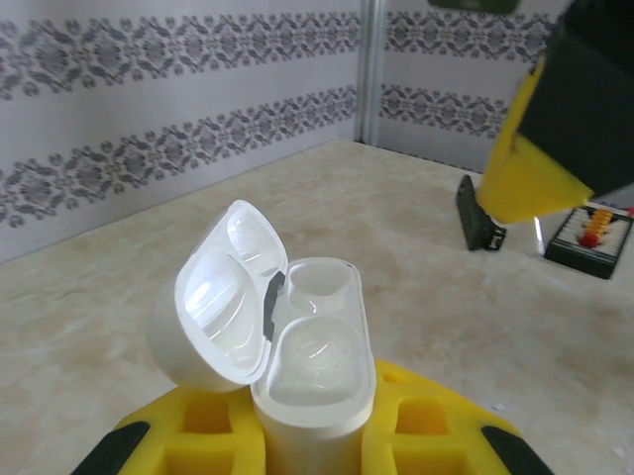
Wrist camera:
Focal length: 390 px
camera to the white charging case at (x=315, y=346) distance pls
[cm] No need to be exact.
approx. 8 cm

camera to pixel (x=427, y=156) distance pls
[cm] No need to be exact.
approx. 81 cm

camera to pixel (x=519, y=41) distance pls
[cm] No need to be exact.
approx. 63 cm

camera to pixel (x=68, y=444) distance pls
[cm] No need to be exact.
approx. 26 cm

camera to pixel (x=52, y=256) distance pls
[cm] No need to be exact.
approx. 45 cm

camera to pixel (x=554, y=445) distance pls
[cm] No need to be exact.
approx. 26 cm

